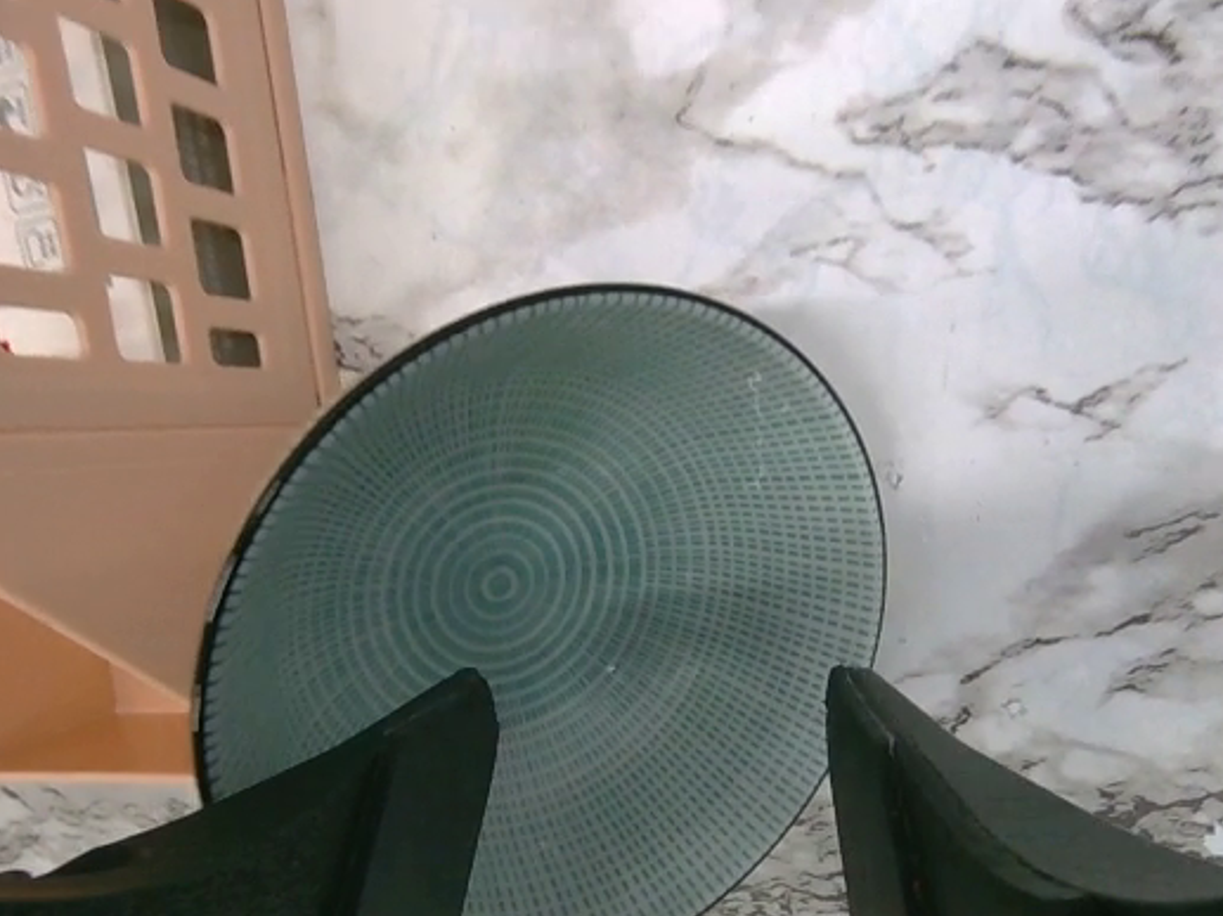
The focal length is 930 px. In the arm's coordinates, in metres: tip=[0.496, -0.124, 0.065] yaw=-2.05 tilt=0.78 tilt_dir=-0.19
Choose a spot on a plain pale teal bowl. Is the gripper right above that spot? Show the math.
Plain pale teal bowl: pixel (597, 495)
Where the gripper would land: (708, 650)
Gap right in the image ≈ -0.016 m
Gap up in the image ≈ 0.030 m
Image right, in the arm's axes = (cos(yaw), sin(yaw)) = (cos(-2.05), sin(-2.05)) = (-0.461, -0.887)
Image up, in the arm's axes = (-sin(yaw), cos(yaw)) = (0.887, -0.461)
Move = gap right × image right + gap up × image up = -0.016 × (-0.461, -0.887) + 0.030 × (0.887, -0.461) = (0.034, 0.000) m
Goal = tip + move = (0.496, -0.124) + (0.034, 0.000) = (0.530, -0.124) m
Distance to move = √(0.034² + 0.000²) = 0.034 m
Lined up (within 0.02 m)? 0.034 ≥ 0.02, so no
